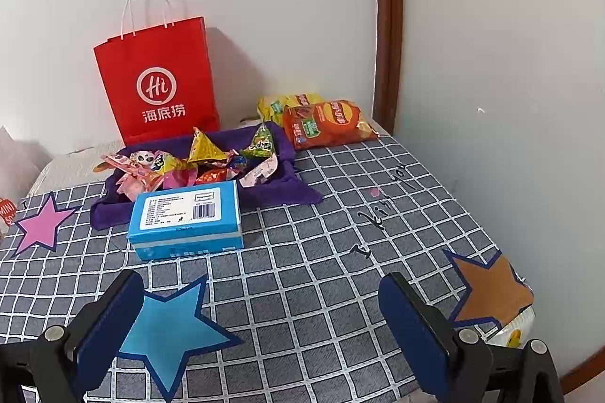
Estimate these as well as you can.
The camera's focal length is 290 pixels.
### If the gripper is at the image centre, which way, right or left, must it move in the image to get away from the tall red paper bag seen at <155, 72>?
right

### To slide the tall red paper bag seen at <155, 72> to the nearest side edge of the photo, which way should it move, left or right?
left

